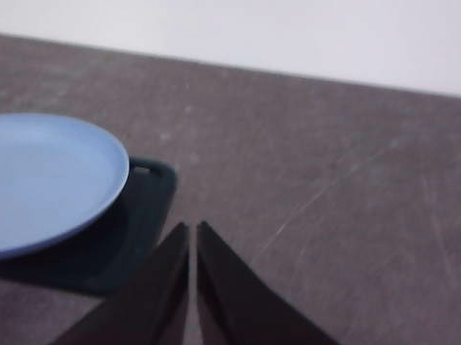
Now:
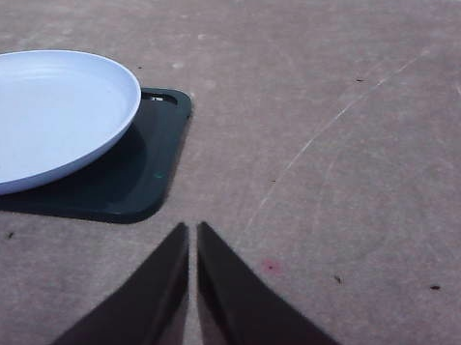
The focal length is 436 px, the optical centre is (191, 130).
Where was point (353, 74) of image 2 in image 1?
[327, 160]
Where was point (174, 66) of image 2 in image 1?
[161, 137]
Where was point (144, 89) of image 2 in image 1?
[132, 159]
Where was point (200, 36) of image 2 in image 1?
[188, 108]
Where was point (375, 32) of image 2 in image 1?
[350, 119]
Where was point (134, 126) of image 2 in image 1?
[120, 197]
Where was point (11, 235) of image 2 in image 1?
out of view
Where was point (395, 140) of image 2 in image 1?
[363, 230]
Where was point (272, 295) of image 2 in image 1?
on the gripper
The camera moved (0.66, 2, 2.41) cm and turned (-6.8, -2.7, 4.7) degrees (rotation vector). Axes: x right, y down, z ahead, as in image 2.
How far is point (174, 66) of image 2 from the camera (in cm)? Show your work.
Match in image 1: (161, 137)
Lens distortion: small
Corrected for the turn = (161, 137) rotated by (6.8, 2.7, -4.7) degrees = (180, 87)
Parallax in y = 87 - 66 = 21 px
Pixels from centre = 87 - 130 = -43 px
Depth = (focal length * move down - pixels from centre * move ahead) / parallax = (436 * 2 - (-43) * 2.41) / 21 = (872 - (-103.63)) / 21 = 975.63 / 21 = 46.5 cm
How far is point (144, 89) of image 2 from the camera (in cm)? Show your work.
Match in image 1: (132, 159)
Lens distortion: small
Corrected for the turn = (132, 159) rotated by (6.8, 2.7, -4.7) degrees = (153, 111)
Parallax in y = 111 - 89 = 22 px
Pixels from centre = 111 - 130 = -19 px
Depth = (focal length * move down - pixels from centre * move ahead) / parallax = (436 * 2 - (-19) * 2.41) / 22 = (872 - (-45.79)) / 22 = 917.79 / 22 = 41.7 cm
